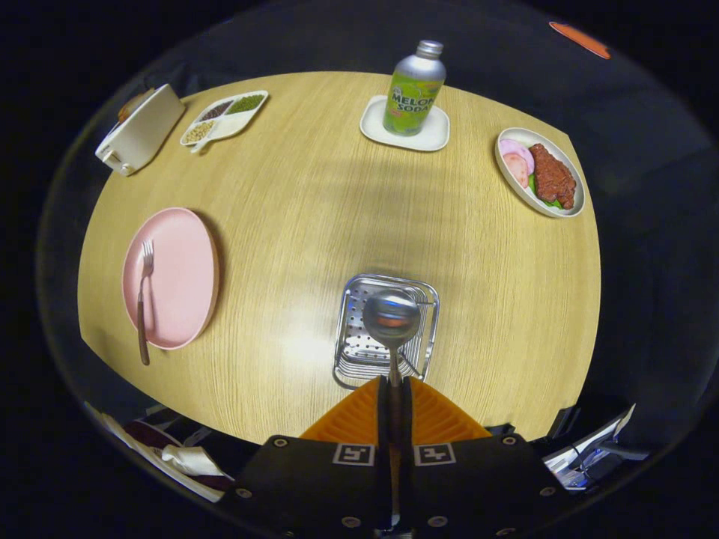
| farthest of the surface at (487, 198) and the surface at (364, 336) | surface at (487, 198) |
| farthest of the surface at (416, 107) and the surface at (530, 286) | surface at (530, 286) |
| the surface at (392, 261) / the surface at (416, 107) distance (centimeters) | 23.2 |
| range to the surface at (445, 290) (centimeters) | 27.7 |
